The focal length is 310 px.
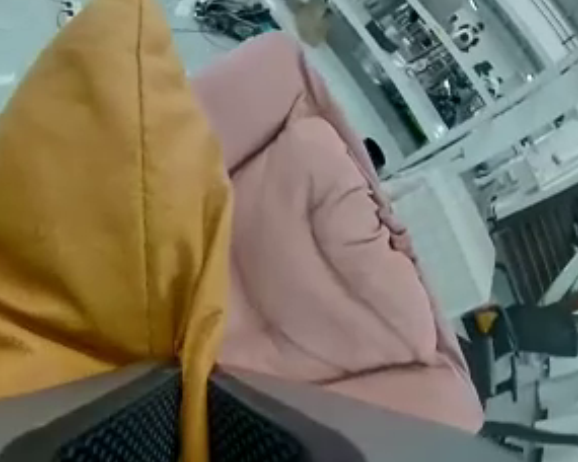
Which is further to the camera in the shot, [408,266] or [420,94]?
[420,94]

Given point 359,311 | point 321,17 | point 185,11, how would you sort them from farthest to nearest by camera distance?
point 321,17 > point 185,11 > point 359,311

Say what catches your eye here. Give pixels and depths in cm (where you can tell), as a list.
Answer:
- cushion (80, 229)
- pink chair (343, 229): 40.7 cm

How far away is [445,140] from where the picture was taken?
1984 millimetres

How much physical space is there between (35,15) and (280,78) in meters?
1.590

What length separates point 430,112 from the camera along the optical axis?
2.170 metres

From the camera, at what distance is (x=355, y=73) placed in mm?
2624

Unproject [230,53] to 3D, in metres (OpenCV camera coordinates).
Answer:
(-0.071, -0.251, 0.390)

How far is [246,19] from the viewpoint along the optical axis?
1.951 m

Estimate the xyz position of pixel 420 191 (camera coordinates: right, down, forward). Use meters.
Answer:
(0.554, -0.158, 1.303)

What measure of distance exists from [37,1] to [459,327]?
114.64 inches

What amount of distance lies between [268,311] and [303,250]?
0.105 m

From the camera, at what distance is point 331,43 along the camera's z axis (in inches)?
99.76

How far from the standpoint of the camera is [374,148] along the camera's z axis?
6.918 feet

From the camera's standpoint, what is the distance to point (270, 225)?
42.3 cm

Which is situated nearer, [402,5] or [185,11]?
[185,11]

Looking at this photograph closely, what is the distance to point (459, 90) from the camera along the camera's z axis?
253.1cm

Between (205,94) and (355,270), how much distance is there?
0.998 feet
